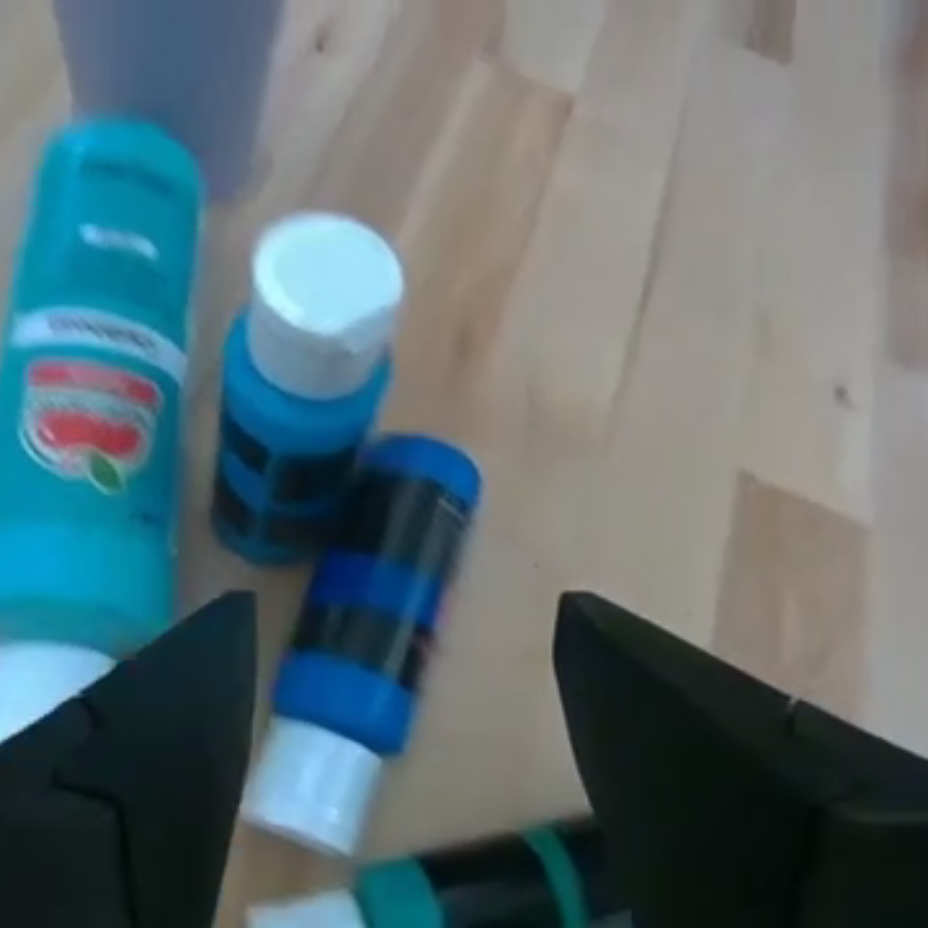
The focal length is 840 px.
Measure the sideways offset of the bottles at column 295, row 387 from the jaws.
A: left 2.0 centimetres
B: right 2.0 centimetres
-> A
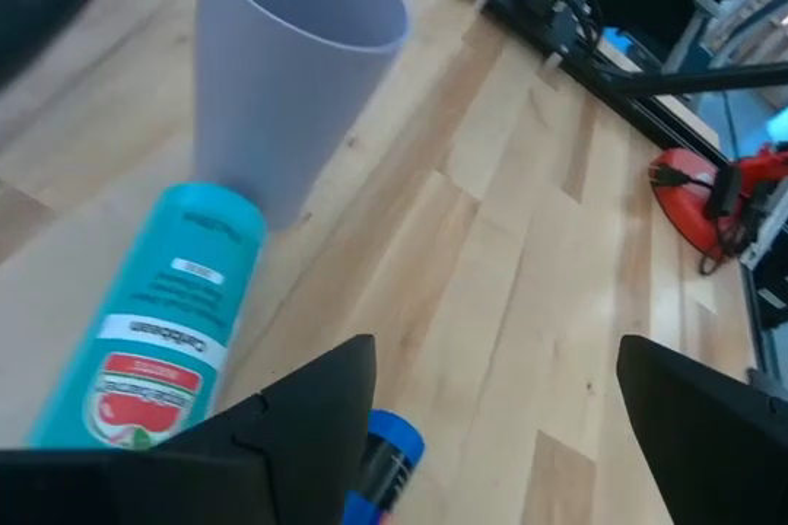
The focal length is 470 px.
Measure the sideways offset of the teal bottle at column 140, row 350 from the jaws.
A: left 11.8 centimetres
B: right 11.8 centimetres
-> A
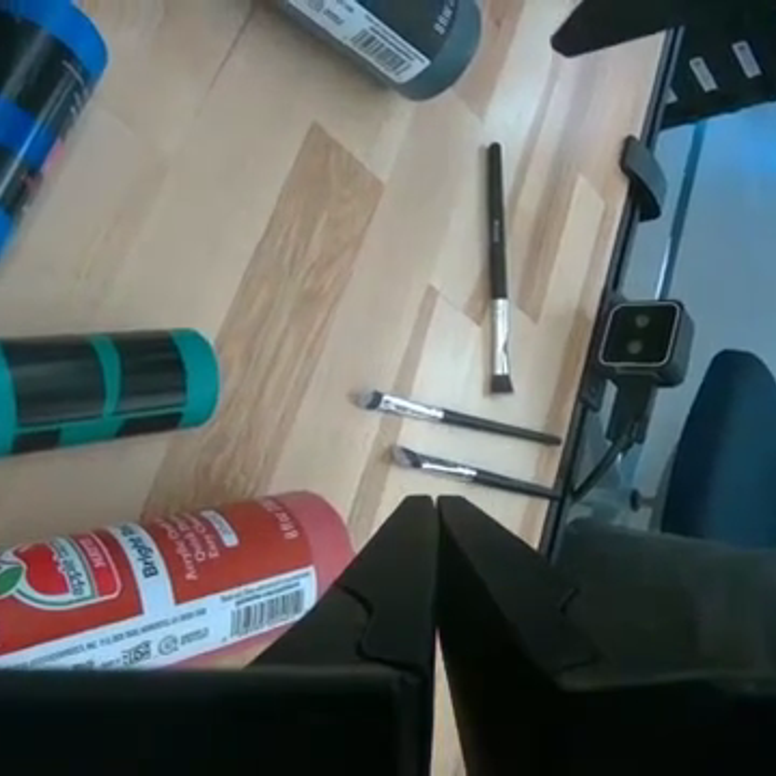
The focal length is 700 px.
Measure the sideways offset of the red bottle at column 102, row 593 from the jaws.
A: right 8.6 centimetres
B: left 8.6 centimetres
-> B
